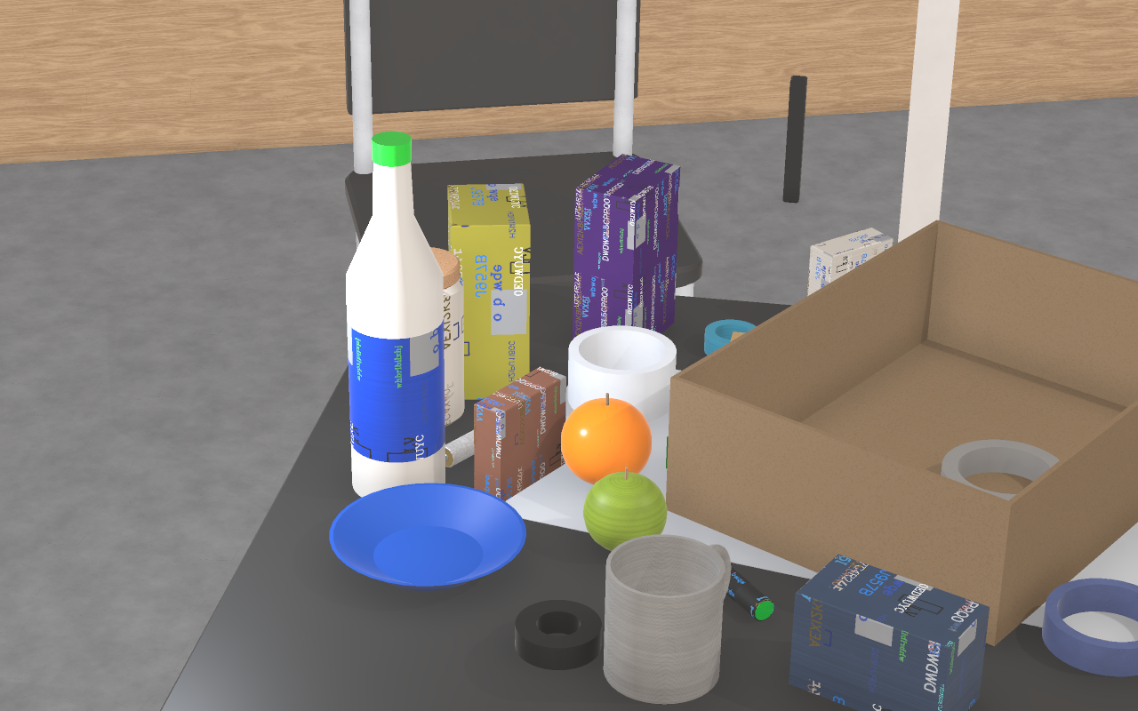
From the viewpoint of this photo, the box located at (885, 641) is 1.59 m away.
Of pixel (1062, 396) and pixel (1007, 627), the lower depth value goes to pixel (1007, 627).
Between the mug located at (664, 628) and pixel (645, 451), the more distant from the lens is pixel (645, 451).
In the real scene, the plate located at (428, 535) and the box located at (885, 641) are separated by 0.40 m, point to point.
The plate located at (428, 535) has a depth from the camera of 1.82 m.
